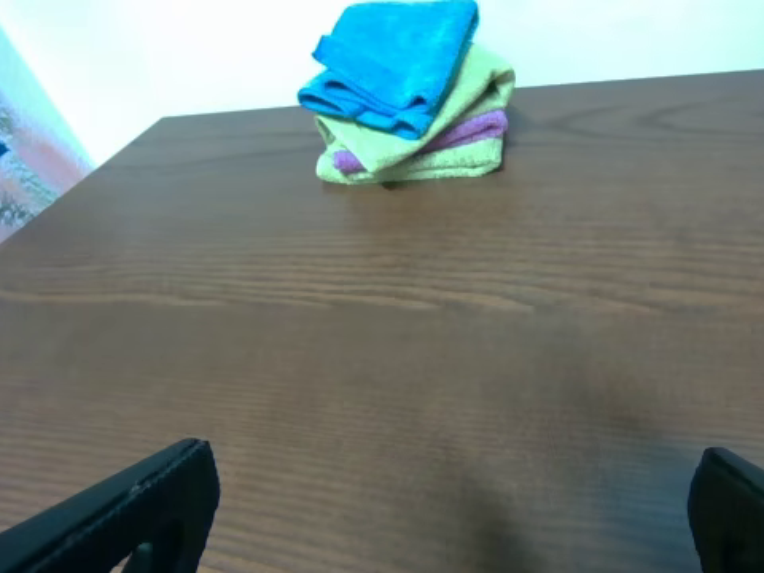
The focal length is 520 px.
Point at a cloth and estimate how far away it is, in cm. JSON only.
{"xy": [390, 53], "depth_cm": 42.9}
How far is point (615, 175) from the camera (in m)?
0.418
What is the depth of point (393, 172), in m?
0.452
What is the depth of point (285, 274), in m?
0.389
